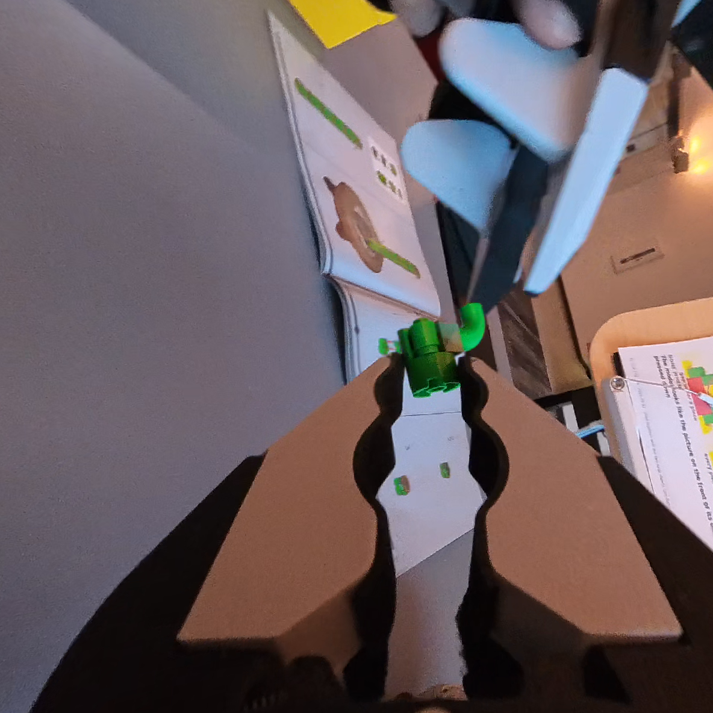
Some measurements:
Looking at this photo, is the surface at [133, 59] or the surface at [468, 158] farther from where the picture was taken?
the surface at [133, 59]
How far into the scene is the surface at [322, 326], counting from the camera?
30.2 cm
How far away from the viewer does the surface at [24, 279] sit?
17.6 cm
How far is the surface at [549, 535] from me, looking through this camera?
7.1 cm
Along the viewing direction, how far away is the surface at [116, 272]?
20.3 cm
